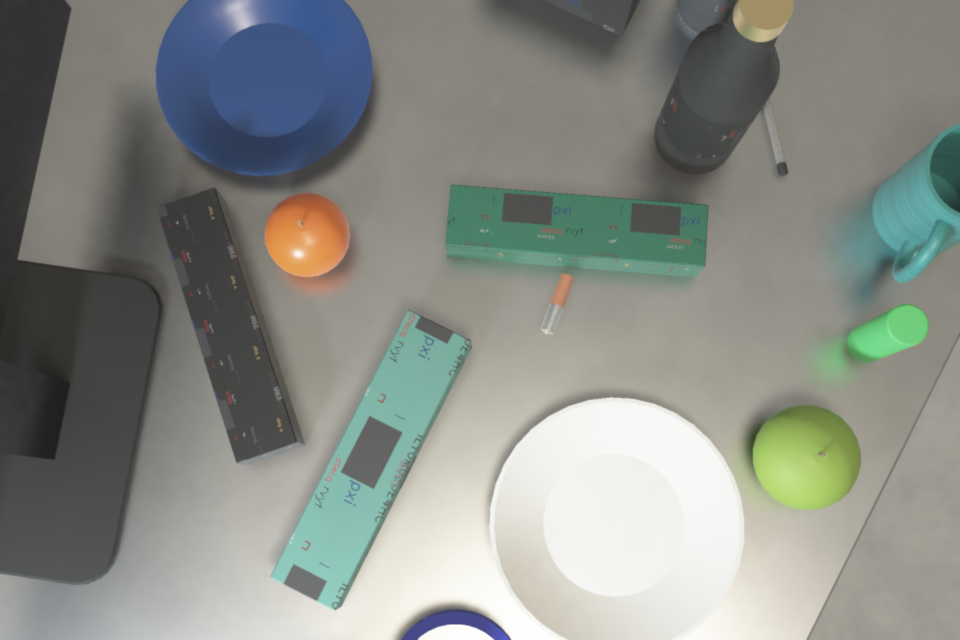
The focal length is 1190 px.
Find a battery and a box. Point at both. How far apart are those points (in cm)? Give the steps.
Battery: pixel (557, 303), depth ≈ 85.5 cm
Box: pixel (372, 461), depth ≈ 81.0 cm
Offset across the image ≈ 16.8 cm
Depth offset = 85.5 - 81.0 = 4.5 cm
Straight-line distance = √(offset across the image² + depth offset²) = √(16.8² + 4.5²) = 17.4 cm
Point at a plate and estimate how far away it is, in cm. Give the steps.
Location: (616, 523)
Edges: (490, 519), (743, 519)
Apparent size = 743 - 490 = 253 px
Real size ≈ 17.3 cm
Depth = focal length × real size / apparent size = 1190 × 17.3 / 253 = 81.4 cm
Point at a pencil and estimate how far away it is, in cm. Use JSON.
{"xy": [775, 138], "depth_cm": 87.8}
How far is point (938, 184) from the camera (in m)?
0.874
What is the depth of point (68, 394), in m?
0.847
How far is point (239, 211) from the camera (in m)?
0.878
